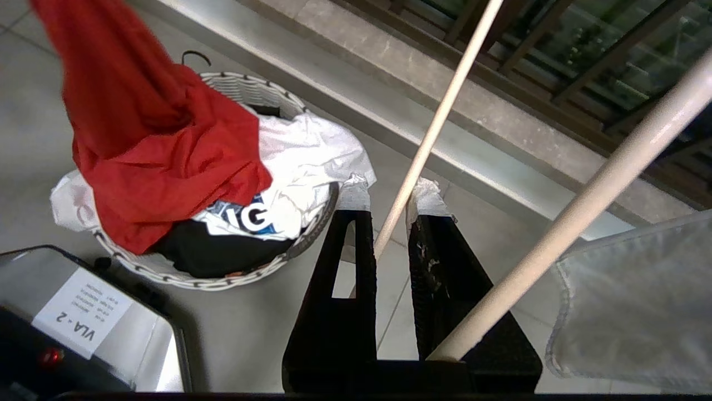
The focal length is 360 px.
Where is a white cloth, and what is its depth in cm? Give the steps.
Pixel: (312, 152)
Edge pixels: (259, 237), (334, 123)
Span in pixels = √((334 - 259)² + (237 - 123)²) = 136 px
Real span ≈ 21.9 cm
Distance = focal length × real span / span in pixels = 360 × 21.9 / 136 = 58.0 cm
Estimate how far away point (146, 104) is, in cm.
46.6
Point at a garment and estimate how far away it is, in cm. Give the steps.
Pixel: (206, 255)
Edge pixels: (157, 241), (267, 263)
Span in pixels = √((267 - 157)² + (263 - 241)²) = 112 px
Real span ≈ 17.5 cm
Distance = focal length × real span / span in pixels = 360 × 17.5 / 112 = 56.2 cm
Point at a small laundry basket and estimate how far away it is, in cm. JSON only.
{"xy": [248, 89], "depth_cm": 64.0}
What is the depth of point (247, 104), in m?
0.667
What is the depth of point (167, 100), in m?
0.494
